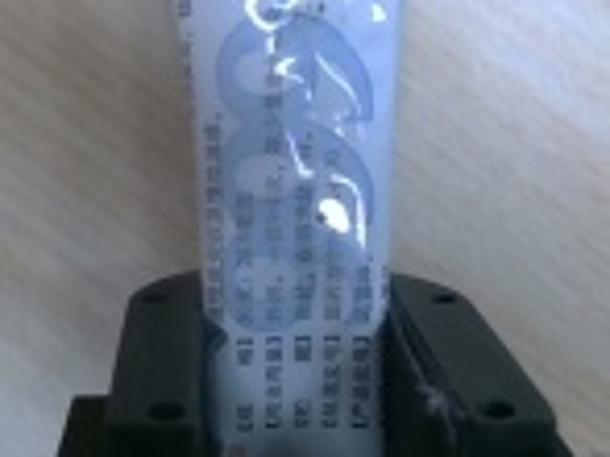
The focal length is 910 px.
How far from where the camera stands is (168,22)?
111 mm

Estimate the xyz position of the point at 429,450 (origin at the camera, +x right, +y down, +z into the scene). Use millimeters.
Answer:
(11, 20, 81)

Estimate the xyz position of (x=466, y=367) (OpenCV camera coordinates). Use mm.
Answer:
(14, 13, 83)

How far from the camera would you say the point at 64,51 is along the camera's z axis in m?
0.111

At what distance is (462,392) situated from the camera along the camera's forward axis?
3.11 inches

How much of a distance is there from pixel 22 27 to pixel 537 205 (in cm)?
6.8

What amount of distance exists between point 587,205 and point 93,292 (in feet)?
0.210

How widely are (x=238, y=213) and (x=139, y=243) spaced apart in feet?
0.102

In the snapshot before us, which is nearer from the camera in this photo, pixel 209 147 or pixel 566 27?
pixel 209 147

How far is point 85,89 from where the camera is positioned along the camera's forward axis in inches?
4.41

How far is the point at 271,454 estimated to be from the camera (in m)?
0.093

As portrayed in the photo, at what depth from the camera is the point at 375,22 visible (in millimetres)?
86

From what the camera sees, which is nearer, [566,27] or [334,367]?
[334,367]

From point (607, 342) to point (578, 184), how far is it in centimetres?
2.1

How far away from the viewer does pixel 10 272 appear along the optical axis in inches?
4.52

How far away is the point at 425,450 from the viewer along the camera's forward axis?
82mm

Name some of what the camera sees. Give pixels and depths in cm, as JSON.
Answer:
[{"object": "printed tube", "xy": [296, 110], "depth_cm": 8.7}]

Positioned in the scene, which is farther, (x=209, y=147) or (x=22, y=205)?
(x=22, y=205)
